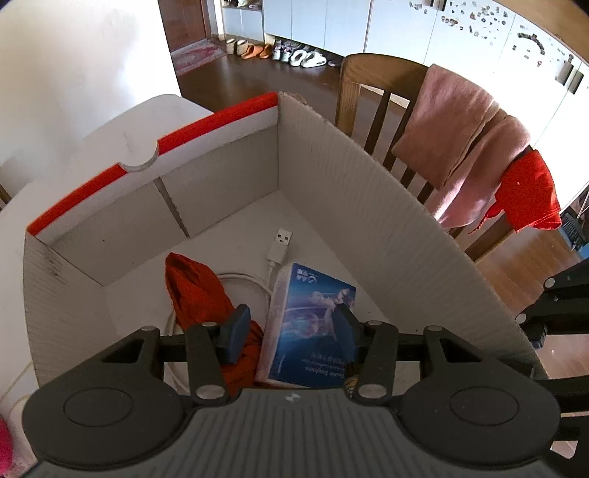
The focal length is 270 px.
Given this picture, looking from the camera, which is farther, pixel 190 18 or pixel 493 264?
pixel 190 18

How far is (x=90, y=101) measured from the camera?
751 millimetres

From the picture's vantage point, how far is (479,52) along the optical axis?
92.6 centimetres

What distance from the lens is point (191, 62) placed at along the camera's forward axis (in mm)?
1986

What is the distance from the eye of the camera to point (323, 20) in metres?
1.47

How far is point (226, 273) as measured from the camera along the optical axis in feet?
0.73

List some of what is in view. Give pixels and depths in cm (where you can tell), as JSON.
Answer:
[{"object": "red cloth", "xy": [199, 291], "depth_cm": 16.7}, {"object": "red garment", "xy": [530, 191]}, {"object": "pink scarf", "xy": [464, 140], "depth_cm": 37.4}, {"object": "blue booklet", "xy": [313, 331], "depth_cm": 15.7}, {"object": "wooden chair", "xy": [348, 101], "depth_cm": 49.7}, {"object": "white USB cable", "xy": [280, 246]}]

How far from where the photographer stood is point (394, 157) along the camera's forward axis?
1.773 ft

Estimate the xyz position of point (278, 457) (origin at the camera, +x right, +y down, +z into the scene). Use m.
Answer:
(-0.003, 0.040, 0.040)

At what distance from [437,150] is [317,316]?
1.389 feet

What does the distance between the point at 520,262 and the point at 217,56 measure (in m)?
2.78

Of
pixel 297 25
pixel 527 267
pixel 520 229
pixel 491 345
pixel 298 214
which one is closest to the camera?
pixel 491 345

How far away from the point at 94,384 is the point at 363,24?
1.99 metres

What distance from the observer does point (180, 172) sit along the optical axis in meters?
0.18

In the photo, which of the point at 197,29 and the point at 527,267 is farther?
the point at 197,29

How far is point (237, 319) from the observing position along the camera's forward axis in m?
0.12

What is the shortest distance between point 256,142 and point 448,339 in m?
0.19

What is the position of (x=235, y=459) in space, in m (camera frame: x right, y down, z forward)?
(-0.011, 0.040, 0.039)
